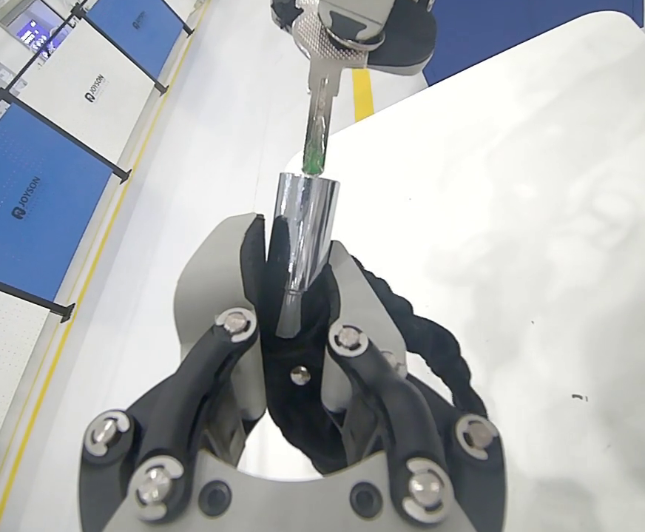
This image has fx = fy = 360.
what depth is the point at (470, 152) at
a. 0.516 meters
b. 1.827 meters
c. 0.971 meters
a.
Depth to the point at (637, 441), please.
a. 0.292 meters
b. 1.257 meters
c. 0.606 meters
a.
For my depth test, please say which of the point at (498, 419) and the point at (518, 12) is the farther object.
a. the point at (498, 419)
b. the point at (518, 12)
b.
